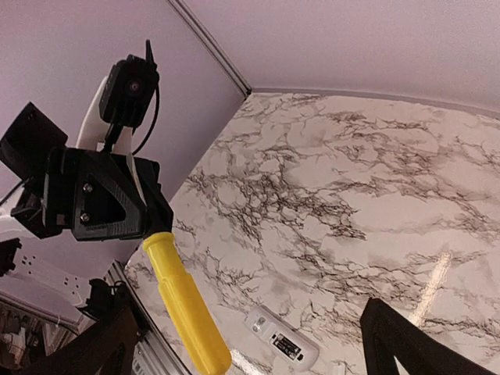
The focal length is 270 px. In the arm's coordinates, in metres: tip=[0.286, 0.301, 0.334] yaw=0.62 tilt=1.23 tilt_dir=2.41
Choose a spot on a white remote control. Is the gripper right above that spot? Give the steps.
White remote control: pixel (292, 347)
Spot straight below the gripper: (368, 348)
Gap right in the picture ≈ -0.110 m
Gap up in the picture ≈ 0.020 m
Picture right, in the arm's axes = (cos(yaw), sin(yaw)) = (cos(0.62), sin(0.62)) = (0.814, 0.581)
Picture up, in the arm's axes = (-sin(yaw), cos(yaw)) = (-0.581, 0.814)
Move = gap right × picture right + gap up × picture up = -0.110 × (0.814, 0.581) + 0.020 × (-0.581, 0.814) = (-0.101, -0.048) m
Target = tip + move = (0.286, 0.301) + (-0.101, -0.048) = (0.185, 0.253) m
Length of the move = √((-0.101)² + (-0.048)²) = 0.112 m
Lined up (within 0.02 m)? 0.112 ≥ 0.02, so no
